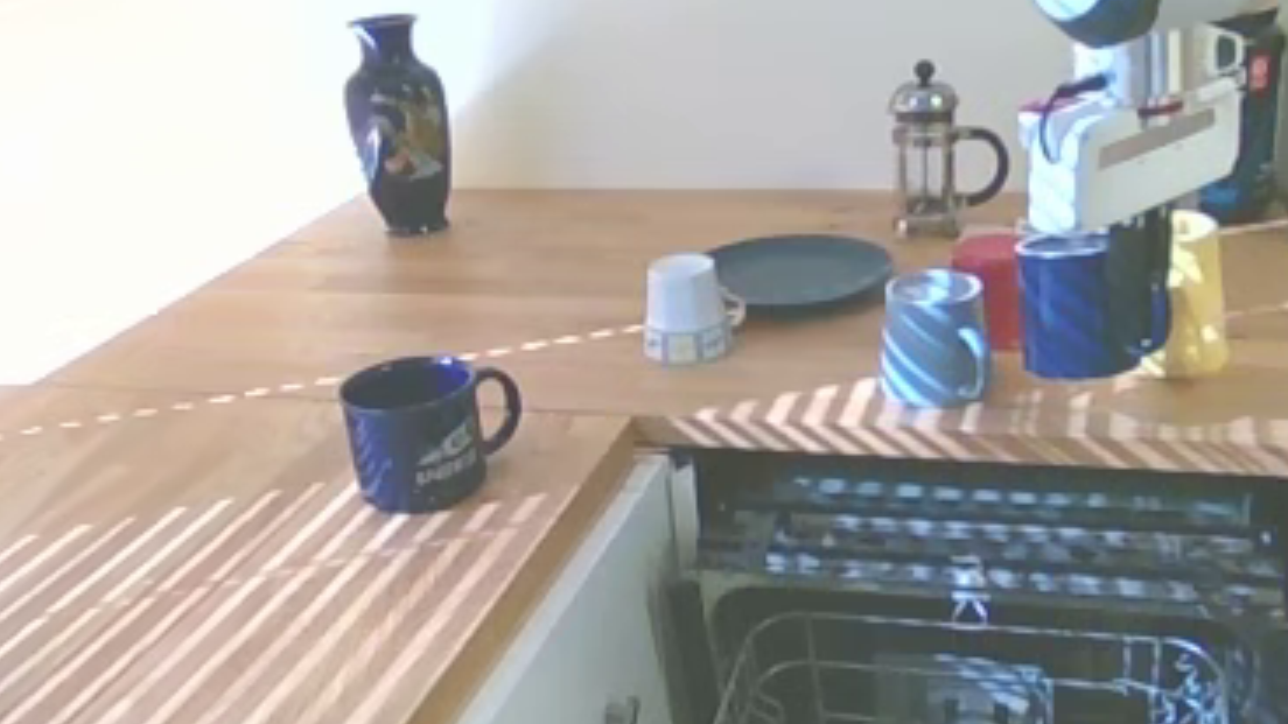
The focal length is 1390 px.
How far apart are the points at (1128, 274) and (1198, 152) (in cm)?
9.5
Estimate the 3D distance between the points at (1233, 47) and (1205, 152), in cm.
7.2
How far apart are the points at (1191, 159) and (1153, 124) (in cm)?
5.1
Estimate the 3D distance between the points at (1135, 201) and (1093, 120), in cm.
7.4
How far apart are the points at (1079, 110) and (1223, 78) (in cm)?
12.8
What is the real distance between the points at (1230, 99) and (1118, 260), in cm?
13.6
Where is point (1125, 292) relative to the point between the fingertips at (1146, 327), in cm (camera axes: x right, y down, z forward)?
-1.9, -2.4, -1.3
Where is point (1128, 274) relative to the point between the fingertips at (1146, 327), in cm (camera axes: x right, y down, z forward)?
-1.9, -3.5, -2.3
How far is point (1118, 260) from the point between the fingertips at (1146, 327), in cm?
5.7
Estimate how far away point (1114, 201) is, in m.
0.901
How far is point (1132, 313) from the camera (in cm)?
97.2
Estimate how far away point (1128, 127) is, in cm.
89.7
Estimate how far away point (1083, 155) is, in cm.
87.1
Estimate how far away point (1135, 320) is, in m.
0.973
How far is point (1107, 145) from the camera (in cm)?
89.0
